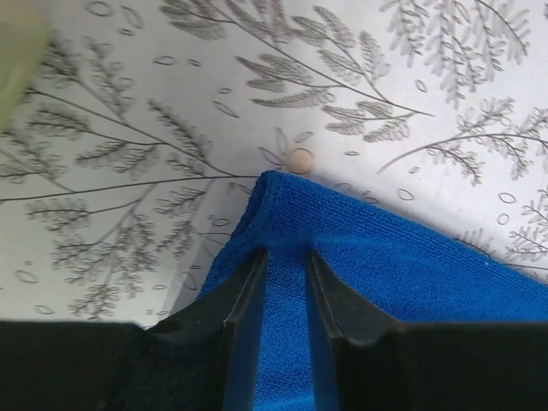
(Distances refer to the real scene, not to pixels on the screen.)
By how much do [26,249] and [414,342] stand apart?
0.455 ft

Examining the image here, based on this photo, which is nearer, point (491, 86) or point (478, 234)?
point (491, 86)

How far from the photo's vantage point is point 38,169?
0.12 metres

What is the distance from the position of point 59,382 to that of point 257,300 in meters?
0.08

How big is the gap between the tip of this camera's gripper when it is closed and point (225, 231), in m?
0.03

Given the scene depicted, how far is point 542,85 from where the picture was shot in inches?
5.86

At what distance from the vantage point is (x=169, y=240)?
14.0cm

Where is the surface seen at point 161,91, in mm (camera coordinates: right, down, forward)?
(-36, -37, 120)

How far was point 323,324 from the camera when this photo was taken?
0.254 feet

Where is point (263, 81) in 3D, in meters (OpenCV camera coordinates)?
(-0.004, -0.042, 0.125)

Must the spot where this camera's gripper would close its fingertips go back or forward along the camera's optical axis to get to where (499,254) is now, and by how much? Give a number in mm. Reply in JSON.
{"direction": "forward", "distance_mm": 33}

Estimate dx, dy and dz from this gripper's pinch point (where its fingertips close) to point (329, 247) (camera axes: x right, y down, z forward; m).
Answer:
(0.018, -0.004, 0.001)

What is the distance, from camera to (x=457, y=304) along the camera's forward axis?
181mm

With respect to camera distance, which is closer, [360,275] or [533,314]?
[360,275]

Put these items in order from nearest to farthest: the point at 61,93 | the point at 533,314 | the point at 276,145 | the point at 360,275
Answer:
the point at 61,93, the point at 276,145, the point at 360,275, the point at 533,314

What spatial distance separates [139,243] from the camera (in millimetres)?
138

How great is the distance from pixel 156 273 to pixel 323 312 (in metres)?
0.08

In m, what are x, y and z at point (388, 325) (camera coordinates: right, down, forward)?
(0.023, 0.025, 0.074)

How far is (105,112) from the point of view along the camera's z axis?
0.389 feet

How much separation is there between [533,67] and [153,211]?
160 mm

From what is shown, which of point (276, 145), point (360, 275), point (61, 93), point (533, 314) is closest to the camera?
point (61, 93)

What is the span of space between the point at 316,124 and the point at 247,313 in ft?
0.25

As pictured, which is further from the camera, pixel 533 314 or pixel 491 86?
pixel 533 314

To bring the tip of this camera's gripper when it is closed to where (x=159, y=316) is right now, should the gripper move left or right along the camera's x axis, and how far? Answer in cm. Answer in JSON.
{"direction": "left", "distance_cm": 5.1}

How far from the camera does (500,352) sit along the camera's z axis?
0.104 feet

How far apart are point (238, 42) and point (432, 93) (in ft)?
0.25

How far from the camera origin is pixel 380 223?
149mm
